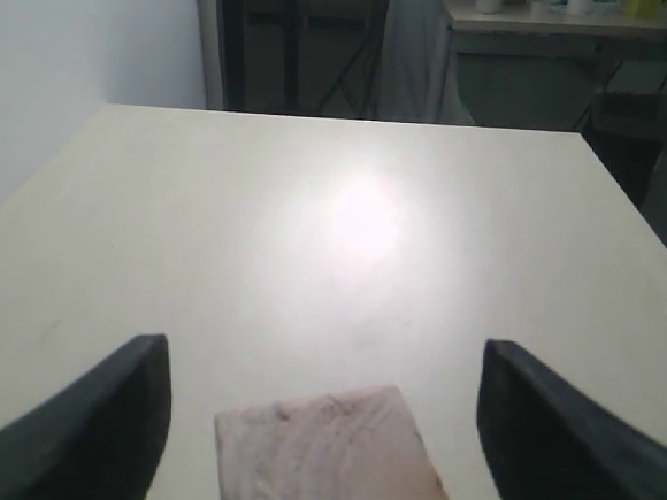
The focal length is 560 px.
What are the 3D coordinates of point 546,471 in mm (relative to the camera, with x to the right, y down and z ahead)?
(33, 35, 91)

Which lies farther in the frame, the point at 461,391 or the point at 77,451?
the point at 461,391

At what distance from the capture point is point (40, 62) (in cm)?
64.7

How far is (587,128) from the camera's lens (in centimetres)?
203.8

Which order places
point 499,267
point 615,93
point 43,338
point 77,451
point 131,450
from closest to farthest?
1. point 77,451
2. point 131,450
3. point 43,338
4. point 499,267
5. point 615,93

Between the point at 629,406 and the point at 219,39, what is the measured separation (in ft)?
3.995

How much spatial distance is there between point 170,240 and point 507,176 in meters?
0.413

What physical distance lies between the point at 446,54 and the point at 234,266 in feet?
4.625

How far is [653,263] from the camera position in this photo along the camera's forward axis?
56.7 centimetres

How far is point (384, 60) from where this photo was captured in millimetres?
2269

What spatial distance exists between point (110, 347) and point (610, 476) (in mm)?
419

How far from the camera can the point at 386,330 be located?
0.467m

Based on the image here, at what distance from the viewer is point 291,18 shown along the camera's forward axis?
91.49 inches

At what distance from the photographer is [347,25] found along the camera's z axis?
11.219ft

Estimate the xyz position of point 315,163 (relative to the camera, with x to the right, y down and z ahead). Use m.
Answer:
(-0.022, -0.109, 0.707)

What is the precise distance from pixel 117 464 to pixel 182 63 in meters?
1.194

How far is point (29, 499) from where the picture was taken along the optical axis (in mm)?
66

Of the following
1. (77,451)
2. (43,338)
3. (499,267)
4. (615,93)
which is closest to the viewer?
(77,451)

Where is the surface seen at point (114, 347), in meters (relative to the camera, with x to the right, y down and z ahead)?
(-0.167, 0.074, 0.436)

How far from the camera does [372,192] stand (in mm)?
654

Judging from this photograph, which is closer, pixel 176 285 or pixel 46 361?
pixel 46 361

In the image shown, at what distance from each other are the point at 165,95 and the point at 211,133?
0.380m

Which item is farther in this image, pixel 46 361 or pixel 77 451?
pixel 46 361
